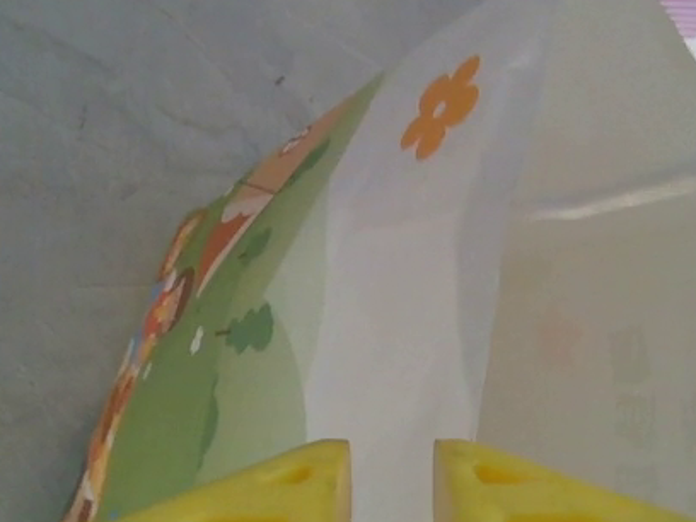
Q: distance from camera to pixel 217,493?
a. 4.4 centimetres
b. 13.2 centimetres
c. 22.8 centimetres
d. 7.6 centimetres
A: d
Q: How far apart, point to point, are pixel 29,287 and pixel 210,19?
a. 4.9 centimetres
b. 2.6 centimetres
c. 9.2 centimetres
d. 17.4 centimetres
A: d
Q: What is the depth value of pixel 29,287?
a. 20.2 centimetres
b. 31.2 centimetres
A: b
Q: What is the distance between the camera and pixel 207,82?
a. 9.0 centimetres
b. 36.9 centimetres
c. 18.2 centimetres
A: b
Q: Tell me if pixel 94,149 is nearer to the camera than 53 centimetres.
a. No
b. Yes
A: b
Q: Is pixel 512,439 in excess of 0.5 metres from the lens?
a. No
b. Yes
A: a
